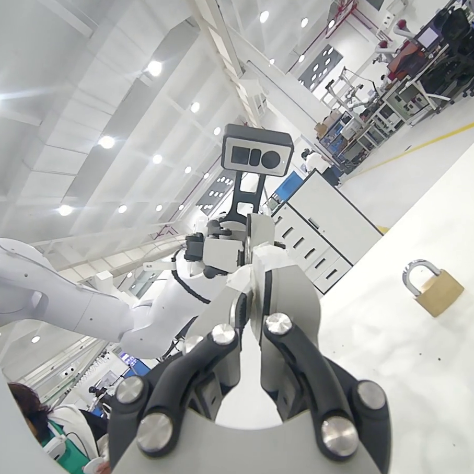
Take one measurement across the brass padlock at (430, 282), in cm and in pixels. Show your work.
Real span ≈ 4.2 cm
Endpoints: (416, 299), (443, 270)
Apparent span = sqrt((443 - 416)^2 + (299 - 270)^2) = 40 px
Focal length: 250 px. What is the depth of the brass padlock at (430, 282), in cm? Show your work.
Distance from the camera = focal length * real span / apparent span = 250 * 4.2 / 40 = 26.2 cm
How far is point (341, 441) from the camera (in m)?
0.054
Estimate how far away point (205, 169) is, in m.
6.026
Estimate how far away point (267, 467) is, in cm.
5.1
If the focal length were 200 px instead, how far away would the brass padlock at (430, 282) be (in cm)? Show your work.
Distance from the camera = focal length * real span / apparent span = 200 * 4.2 / 40 = 21.0 cm
